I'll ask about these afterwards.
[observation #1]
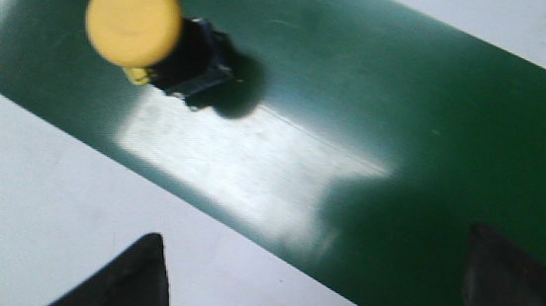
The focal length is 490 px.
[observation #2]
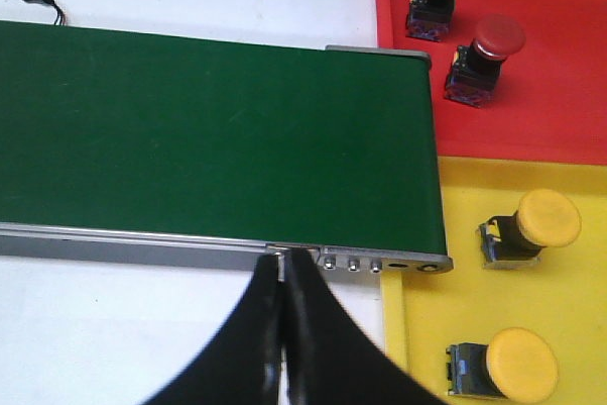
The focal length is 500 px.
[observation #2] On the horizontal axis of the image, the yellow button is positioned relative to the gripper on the right.
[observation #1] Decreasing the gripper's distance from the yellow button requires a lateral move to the left.
